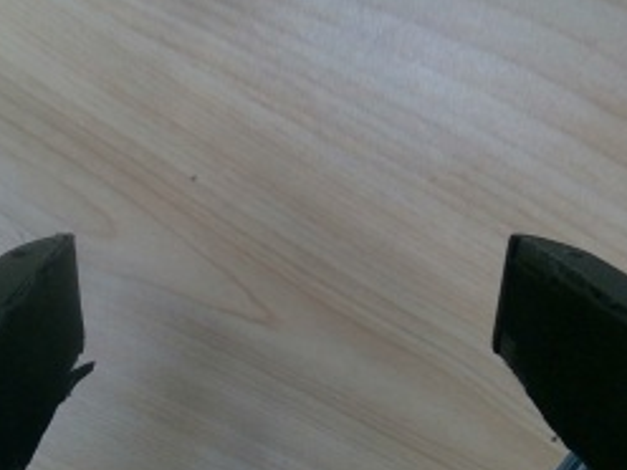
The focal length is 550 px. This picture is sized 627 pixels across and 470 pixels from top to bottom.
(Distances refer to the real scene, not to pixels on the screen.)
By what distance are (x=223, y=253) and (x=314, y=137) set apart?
4.0 cm

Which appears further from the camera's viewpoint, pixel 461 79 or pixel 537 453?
pixel 537 453

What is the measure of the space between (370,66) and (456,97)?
25 mm

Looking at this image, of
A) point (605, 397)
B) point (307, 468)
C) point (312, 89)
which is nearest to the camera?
point (605, 397)

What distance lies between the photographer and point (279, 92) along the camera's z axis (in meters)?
0.143

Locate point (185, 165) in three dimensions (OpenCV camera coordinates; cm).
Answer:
(-3.4, -1.8, 14.2)

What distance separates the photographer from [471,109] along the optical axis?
0.153 m

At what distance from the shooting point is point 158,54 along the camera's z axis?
135 mm

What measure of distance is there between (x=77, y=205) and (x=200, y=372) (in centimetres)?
5.9

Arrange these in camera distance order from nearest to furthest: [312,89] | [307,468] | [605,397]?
[605,397] → [312,89] → [307,468]

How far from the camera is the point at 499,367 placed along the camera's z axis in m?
0.172

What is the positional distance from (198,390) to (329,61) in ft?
0.324

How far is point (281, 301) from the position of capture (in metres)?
0.156

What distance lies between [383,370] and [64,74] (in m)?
0.121

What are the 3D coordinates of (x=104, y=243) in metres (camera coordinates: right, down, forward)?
(-0.057, 0.002, 0.143)

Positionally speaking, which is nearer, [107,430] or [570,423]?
[570,423]

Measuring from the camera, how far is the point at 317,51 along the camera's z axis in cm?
14.2

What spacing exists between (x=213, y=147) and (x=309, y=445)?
94 mm

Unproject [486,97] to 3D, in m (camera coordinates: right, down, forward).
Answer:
(0.045, -0.037, 0.153)

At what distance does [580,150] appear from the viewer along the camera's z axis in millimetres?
161

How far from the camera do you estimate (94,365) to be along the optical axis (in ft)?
0.492

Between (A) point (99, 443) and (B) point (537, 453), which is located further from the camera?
(B) point (537, 453)

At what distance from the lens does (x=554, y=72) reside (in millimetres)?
155
